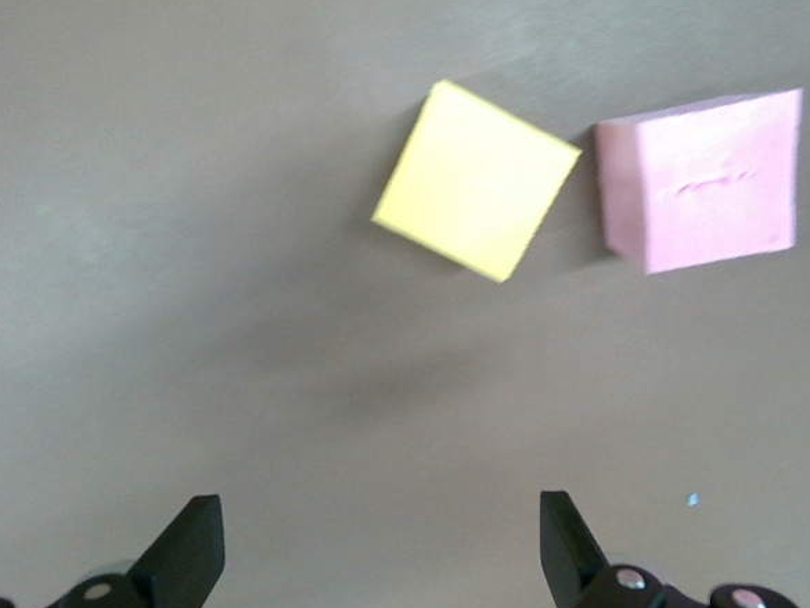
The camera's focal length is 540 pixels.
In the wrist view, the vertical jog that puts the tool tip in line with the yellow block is four inches up.
